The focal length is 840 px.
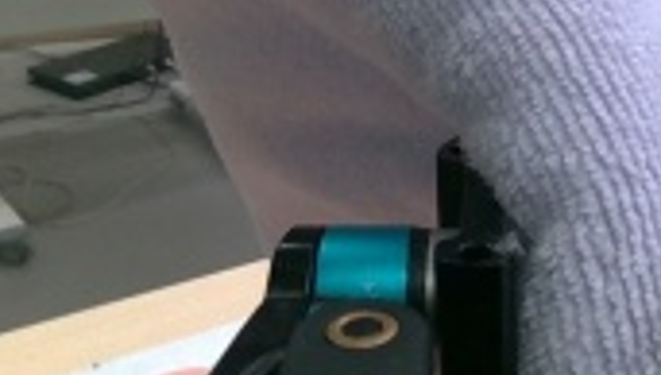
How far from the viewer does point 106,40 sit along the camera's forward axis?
8.435ft

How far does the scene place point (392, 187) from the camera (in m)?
0.137

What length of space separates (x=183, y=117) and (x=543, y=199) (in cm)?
221.4

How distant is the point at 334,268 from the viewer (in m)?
0.085

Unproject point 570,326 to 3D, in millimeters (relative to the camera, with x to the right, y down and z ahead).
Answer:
(23, 14, 80)

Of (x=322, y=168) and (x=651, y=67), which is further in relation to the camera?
(x=322, y=168)

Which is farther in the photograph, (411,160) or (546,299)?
(411,160)

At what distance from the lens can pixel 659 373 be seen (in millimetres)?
77

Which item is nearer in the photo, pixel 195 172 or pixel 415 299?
pixel 415 299

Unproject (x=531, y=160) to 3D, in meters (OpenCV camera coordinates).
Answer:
(0.021, -0.003, 0.085)

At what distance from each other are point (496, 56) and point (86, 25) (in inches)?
77.45

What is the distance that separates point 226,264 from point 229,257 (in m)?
0.031

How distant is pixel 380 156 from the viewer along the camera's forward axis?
0.434ft

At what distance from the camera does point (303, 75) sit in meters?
0.127

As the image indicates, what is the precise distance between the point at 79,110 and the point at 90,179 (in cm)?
37.4

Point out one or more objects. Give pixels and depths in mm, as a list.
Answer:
- towel (450,25): 91 mm

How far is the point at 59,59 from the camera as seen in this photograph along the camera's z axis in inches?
95.34

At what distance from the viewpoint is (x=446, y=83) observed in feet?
0.306
